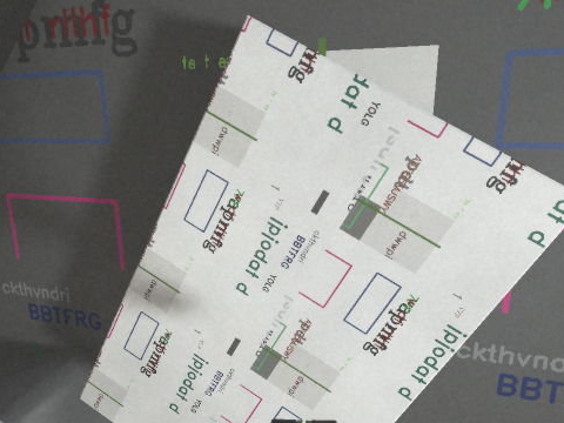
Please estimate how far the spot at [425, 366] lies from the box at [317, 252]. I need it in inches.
Straight line: 2.1 inches.

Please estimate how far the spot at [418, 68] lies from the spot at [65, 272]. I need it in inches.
Straight line: 8.6 inches.

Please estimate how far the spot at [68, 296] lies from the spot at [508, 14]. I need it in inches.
Straight line: 10.3 inches.

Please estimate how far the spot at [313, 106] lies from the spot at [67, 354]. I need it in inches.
Straight line: 8.6 inches.

